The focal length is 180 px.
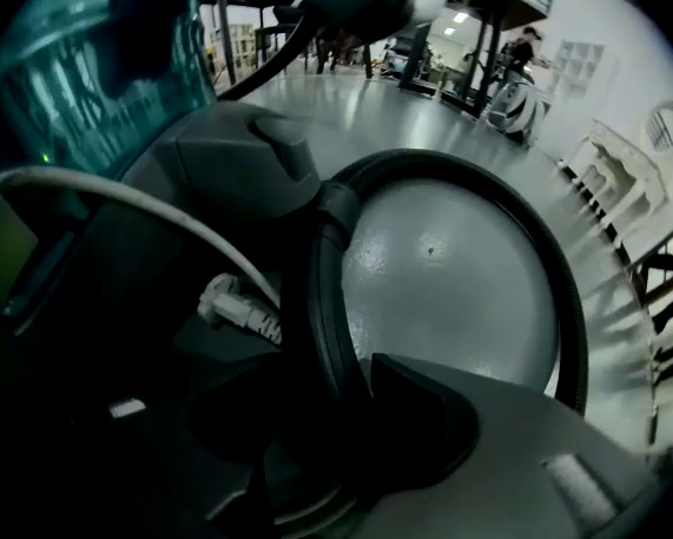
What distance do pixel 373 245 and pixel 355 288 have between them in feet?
0.162

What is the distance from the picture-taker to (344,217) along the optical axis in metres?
0.122

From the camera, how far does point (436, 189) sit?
9.20 inches

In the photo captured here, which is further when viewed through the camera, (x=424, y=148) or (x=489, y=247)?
(x=424, y=148)

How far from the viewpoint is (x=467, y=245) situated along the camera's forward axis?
183 mm

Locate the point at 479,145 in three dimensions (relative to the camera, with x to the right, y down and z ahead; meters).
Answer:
(0.463, -0.394, 0.416)

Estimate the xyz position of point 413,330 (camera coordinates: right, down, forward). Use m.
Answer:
(0.060, 0.048, 0.131)

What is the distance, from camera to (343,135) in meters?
0.302

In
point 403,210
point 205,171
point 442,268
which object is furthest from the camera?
point 403,210

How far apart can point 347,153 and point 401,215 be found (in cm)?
15.3

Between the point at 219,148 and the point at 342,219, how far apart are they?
0.276 feet

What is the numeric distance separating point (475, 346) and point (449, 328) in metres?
0.032

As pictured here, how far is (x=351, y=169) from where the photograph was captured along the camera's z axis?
14.9cm

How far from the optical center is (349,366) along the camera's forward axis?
0.317 ft

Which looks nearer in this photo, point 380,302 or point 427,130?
point 380,302

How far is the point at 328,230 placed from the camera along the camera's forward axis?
0.386 feet

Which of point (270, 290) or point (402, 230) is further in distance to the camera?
point (402, 230)

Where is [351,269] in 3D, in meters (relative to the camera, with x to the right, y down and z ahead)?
(0.013, 0.000, 0.152)

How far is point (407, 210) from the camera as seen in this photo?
0.658 feet

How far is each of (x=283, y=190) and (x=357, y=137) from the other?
0.313 m

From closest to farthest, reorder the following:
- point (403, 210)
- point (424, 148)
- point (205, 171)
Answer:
point (205, 171) → point (403, 210) → point (424, 148)

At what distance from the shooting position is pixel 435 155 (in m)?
0.219

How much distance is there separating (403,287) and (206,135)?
16.9 centimetres
